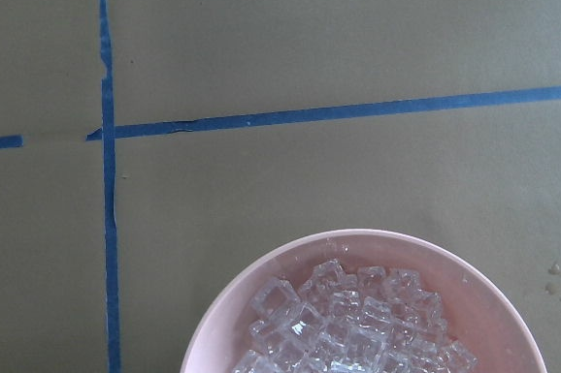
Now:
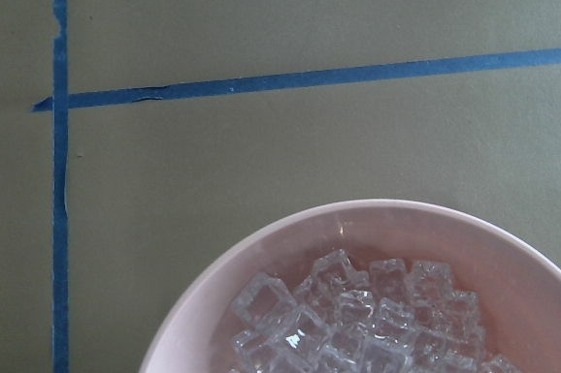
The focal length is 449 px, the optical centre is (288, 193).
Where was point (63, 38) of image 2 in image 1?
[109, 79]
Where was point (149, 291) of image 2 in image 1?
[183, 287]
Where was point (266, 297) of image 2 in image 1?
[276, 296]
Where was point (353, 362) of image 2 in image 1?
[343, 345]
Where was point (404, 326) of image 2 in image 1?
[382, 319]
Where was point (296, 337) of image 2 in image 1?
[299, 326]
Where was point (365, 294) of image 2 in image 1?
[353, 293]
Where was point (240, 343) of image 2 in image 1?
[256, 330]
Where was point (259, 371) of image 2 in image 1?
[271, 351]
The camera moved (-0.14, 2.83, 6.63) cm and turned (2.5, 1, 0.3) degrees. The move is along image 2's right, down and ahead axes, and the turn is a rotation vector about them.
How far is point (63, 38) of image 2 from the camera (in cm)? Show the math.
Same point in image 1: (109, 79)
Lens distortion: small
Corrected for the turn = (109, 79) rotated by (-2.5, -1, -0.3) degrees = (101, 100)
Parallax in y = 100 - 38 = 62 px
Pixels from centre = 100 - 193 = -93 px
Depth = (focal length * move down - pixels from centre * move ahead) / parallax = (449 * 2.83 - (-93) * 6.63) / 62 = (1270.67 - (-616.59)) / 62 = 1887.26 / 62 = 30.4 cm
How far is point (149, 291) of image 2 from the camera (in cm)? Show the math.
Same point in image 1: (183, 287)
Lens distortion: small
Corrected for the turn = (183, 287) rotated by (-2.5, -1, -0.3) degrees = (174, 309)
Parallax in x = 174 - 149 = 25 px
Pixels from centre = 174 - 288 = -114 px
Depth = (focal length * move right - pixels from centre * move ahead) / parallax = (449 * (-0.14) - (-114) * 6.63) / 25 = (-62.86 - (-755.82)) / 25 = 692.96 / 25 = 27.7 cm
